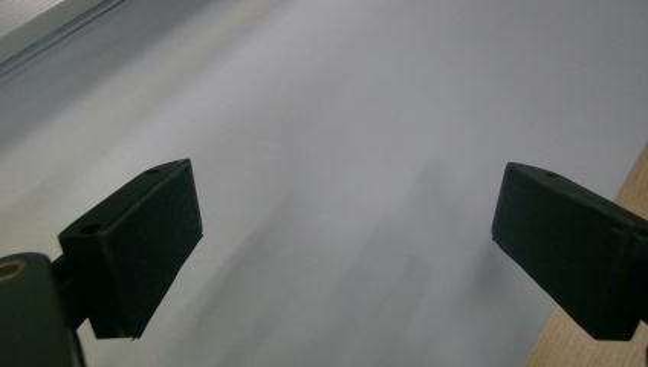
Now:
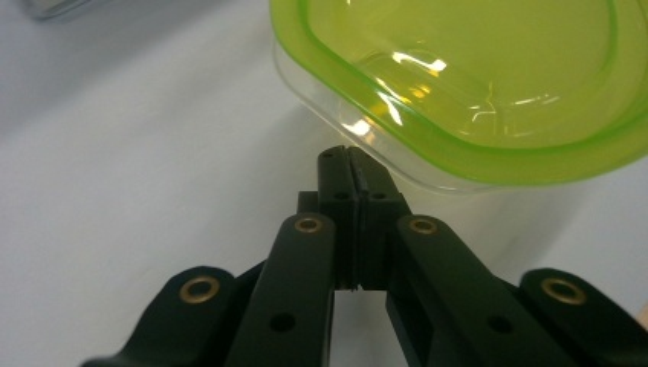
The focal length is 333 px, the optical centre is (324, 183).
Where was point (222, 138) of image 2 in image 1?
hidden
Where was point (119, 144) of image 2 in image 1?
[14, 221]
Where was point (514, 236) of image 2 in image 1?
[414, 256]
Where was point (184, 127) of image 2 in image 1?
[80, 194]
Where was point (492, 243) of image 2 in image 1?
[392, 268]
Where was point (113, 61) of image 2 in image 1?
[12, 139]
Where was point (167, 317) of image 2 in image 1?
on the gripper
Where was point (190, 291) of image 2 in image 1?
on the gripper
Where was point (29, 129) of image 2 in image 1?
out of view
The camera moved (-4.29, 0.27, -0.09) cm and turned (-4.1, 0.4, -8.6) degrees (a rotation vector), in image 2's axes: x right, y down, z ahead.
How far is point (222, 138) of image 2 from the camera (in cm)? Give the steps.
In image 1: hidden, so can't triangulate
Estimated depth ≈ 13.4 cm
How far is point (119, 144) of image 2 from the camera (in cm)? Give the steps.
In image 1: (14, 221)
Lens distortion: small
Corrected for the turn = (14, 221) rotated by (4.1, -0.4, 8.6) degrees = (9, 150)
Parallax in x = 9 − 119 = -110 px
Pixels from centre = 9 − 324 = -315 px
Depth = (focal length × move right − pixels from centre × move ahead) / parallax = (333 × (-4.29) − (-315) × (-0.09)) / (-110) = (-1428.57 − 28.35) / (-110) = -1456.92 / (-110) = 13.2 cm
